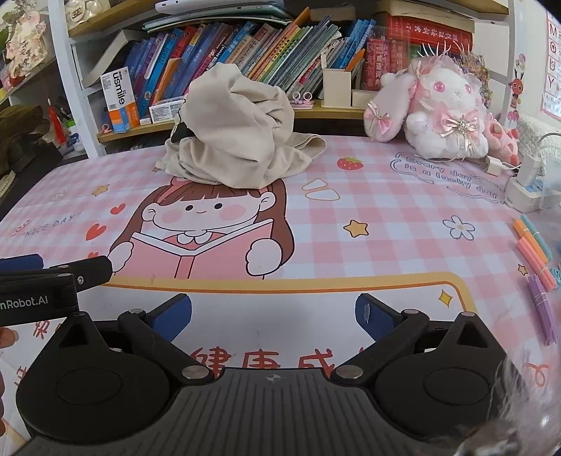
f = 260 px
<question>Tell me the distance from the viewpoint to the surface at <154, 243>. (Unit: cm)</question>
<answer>About 25.7 cm.</answer>
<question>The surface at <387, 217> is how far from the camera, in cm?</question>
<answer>25.7 cm from the camera.</answer>
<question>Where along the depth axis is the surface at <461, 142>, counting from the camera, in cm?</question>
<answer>It's 30.4 cm away.</answer>
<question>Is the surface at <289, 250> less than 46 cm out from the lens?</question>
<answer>Yes.</answer>
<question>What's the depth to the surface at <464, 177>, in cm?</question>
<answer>Depth: 31.0 cm.</answer>
